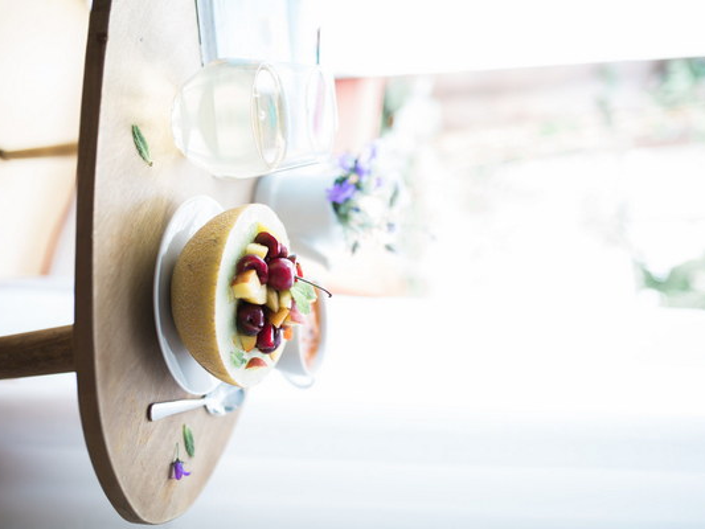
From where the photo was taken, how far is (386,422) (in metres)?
1.14

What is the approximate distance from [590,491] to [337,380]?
46 centimetres

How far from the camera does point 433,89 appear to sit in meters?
2.38

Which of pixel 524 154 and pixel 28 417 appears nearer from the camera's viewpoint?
pixel 28 417

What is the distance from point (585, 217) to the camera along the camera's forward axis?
72.6 inches

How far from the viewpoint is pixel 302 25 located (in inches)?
46.4

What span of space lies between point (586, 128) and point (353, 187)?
1337 millimetres

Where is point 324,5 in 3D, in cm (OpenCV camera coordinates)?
(-6, -51, 132)

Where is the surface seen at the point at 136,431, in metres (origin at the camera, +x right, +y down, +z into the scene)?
(-0.24, 0.19, 0.75)

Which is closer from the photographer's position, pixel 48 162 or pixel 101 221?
pixel 101 221

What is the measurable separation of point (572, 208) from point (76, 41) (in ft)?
4.41

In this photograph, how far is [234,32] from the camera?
100 cm

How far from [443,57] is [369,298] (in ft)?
1.73

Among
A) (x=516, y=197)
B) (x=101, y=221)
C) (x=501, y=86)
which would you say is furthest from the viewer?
(x=501, y=86)

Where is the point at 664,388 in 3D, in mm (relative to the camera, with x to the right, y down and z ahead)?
(530, 210, 1123)

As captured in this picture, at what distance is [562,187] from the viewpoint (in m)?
1.94

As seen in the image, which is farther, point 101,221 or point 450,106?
point 450,106

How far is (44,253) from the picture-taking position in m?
1.46

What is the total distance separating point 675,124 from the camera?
79.9 inches

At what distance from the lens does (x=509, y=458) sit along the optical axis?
1100 millimetres

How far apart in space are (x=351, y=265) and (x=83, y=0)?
33.5 inches

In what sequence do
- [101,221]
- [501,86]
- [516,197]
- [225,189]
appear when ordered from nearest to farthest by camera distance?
[101,221] < [225,189] < [516,197] < [501,86]

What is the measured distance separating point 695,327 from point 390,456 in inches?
23.3
